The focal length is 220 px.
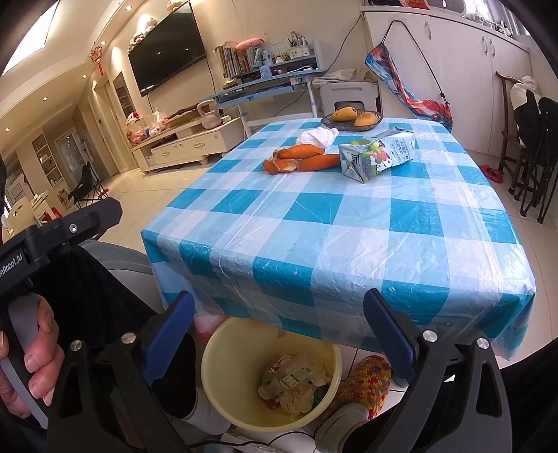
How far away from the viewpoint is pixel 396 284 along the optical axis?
5.41 inches

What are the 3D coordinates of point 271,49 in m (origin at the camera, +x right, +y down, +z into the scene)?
(-0.059, -1.381, 1.162)

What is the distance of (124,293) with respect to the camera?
0.862ft

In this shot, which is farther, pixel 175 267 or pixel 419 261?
pixel 175 267

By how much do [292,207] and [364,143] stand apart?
0.433 ft

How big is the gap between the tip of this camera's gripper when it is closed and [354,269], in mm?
64

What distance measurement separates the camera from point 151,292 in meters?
0.422

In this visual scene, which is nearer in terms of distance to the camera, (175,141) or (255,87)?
(255,87)

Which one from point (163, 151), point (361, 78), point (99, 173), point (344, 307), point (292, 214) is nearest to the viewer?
point (344, 307)

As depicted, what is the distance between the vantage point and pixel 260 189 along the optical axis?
0.294 m

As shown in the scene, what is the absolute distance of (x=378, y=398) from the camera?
31.3 centimetres

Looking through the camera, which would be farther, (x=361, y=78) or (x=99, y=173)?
(x=99, y=173)

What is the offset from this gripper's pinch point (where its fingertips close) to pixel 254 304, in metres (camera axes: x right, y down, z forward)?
(-0.030, 0.047, 0.116)

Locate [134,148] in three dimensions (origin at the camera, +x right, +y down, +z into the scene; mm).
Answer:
(-1766, -1051, 2038)

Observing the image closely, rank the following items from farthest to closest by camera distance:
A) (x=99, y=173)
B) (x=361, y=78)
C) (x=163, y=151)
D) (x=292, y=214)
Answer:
(x=99, y=173) > (x=163, y=151) > (x=361, y=78) > (x=292, y=214)

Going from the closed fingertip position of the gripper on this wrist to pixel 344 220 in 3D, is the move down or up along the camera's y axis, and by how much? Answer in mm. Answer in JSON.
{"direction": "up", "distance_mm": 50}

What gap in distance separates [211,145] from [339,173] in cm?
161.0

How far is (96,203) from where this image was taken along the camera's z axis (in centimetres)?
9.4

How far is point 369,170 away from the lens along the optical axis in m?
0.233

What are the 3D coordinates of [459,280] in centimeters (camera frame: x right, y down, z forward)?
(13.8, 3.5, 11.7)

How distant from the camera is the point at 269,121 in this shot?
144.2cm

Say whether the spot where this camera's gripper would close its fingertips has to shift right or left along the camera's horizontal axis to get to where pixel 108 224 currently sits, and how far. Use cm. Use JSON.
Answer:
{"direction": "left", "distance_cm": 10.6}

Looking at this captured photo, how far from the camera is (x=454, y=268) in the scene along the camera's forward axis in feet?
0.412

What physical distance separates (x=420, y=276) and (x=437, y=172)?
18.7 cm

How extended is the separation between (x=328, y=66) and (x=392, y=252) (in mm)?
1559

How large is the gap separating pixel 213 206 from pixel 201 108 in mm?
1602

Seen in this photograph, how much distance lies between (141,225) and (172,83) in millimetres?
1586
